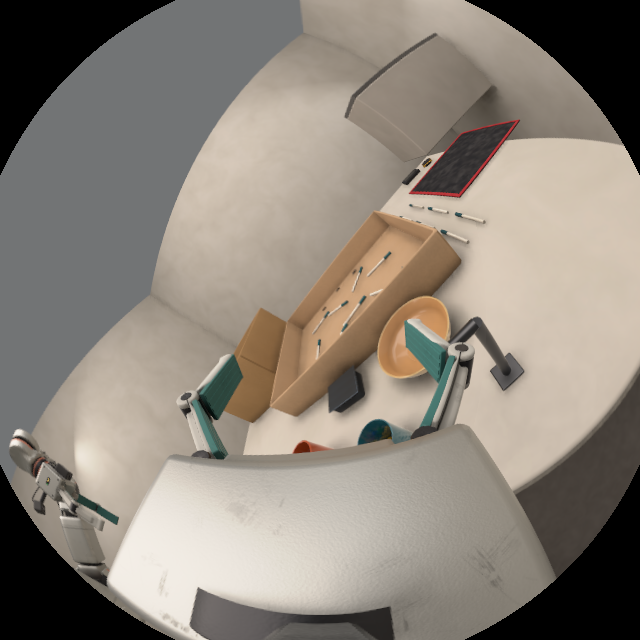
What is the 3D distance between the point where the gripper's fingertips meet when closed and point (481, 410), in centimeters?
26.9

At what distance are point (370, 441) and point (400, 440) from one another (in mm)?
71

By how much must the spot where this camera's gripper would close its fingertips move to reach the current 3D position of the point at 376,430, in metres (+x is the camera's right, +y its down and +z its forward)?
(0.099, 0.166, 0.153)

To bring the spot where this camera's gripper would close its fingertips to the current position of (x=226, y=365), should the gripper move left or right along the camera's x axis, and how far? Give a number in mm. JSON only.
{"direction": "left", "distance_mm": 74}

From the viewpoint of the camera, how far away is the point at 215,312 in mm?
2727

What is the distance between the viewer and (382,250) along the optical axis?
797 millimetres

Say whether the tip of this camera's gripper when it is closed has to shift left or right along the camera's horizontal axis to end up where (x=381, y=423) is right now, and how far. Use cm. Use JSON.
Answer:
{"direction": "right", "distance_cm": 10.3}

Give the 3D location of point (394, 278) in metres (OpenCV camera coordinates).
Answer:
(0.160, -0.089, 0.428)

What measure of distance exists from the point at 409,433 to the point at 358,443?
8.7 centimetres

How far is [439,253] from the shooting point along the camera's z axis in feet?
1.287

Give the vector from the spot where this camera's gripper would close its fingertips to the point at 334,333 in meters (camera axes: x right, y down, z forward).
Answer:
(0.055, 0.025, 0.623)

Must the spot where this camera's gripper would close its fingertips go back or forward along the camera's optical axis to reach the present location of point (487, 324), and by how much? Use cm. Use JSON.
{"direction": "forward", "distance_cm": 11.7}

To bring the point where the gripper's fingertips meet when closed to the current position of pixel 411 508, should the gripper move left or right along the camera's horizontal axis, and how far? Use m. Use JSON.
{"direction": "right", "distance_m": 0.019}

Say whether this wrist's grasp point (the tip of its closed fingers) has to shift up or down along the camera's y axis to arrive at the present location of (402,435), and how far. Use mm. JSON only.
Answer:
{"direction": "down", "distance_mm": 152}

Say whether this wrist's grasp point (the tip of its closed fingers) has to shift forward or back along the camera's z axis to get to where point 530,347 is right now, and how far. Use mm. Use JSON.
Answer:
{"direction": "forward", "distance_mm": 27}

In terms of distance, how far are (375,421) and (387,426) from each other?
3.2 centimetres

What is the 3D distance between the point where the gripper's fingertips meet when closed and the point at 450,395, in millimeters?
109

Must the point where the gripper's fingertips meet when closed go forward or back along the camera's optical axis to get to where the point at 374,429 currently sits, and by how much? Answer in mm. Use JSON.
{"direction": "forward", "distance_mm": 152}

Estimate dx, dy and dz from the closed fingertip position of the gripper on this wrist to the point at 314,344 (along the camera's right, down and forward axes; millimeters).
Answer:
(-23, 80, 739)

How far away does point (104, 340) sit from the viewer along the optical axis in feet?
5.194
